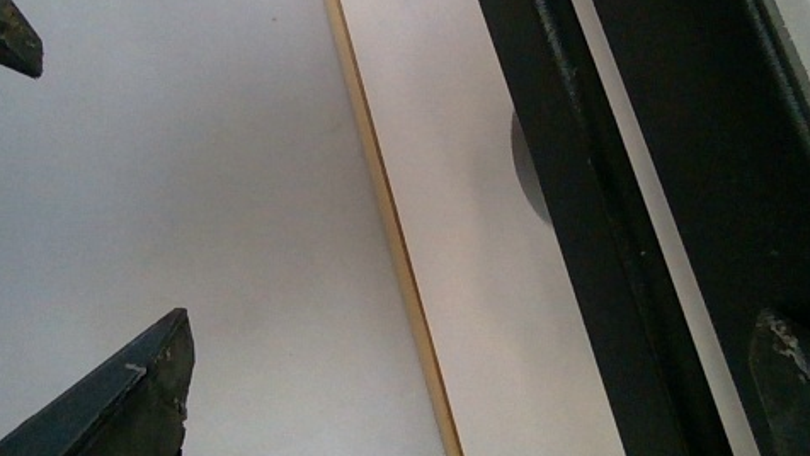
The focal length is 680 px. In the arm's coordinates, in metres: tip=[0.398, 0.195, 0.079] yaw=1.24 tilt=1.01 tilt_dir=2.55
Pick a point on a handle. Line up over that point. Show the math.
Handle: pixel (576, 188)
Spot straight below the gripper: (263, 413)
Offset right in the picture ≈ 0.006 m
Offset up in the picture ≈ 0.016 m
Picture right, in the arm's axes = (cos(yaw), sin(yaw)) = (cos(1.24), sin(1.24)) = (0.325, 0.946)
Picture up, in the arm's axes = (-sin(yaw), cos(yaw)) = (-0.946, 0.325)
Move = offset right × picture right + offset up × picture up = 0.006 × (0.325, 0.946) + 0.016 × (-0.946, 0.325) = (-0.013, 0.011) m
Target = tip + move = (0.398, 0.195) + (-0.013, 0.011) = (0.385, 0.206) m
Distance to move = √((-0.013)² + 0.011²) = 0.017 m
Lined up already (within 0.02 m)? 0.017 < 0.02, so yes
